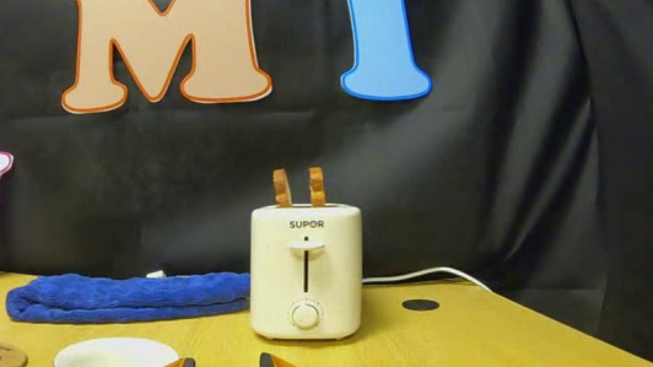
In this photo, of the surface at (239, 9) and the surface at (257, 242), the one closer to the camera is the surface at (257, 242).
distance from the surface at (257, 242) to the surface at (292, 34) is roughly 0.452 meters
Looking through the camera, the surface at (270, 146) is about 0.685 meters away.
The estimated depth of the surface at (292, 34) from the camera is 0.678 meters.
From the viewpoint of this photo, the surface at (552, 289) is 0.651 meters away.
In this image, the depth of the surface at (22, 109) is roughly 0.605 meters.
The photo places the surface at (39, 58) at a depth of 0.604 meters.
